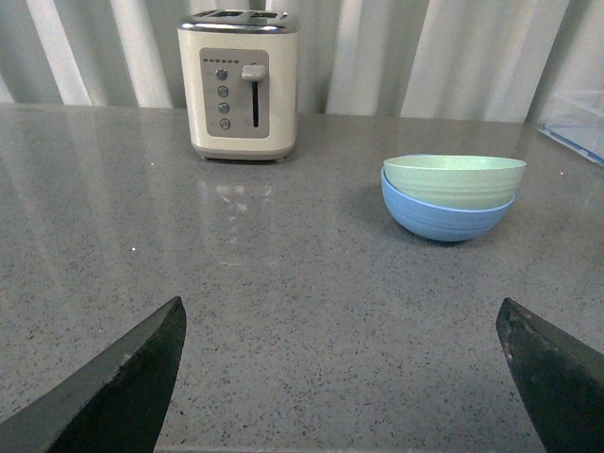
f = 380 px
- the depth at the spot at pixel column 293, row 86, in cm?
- 49.7 cm.
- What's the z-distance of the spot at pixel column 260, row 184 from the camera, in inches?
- 19.4 in.
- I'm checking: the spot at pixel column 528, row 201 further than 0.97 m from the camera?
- No.
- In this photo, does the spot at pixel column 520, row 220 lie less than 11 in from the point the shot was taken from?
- No.
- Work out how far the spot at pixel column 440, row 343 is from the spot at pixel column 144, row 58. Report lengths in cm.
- 72.7 cm.
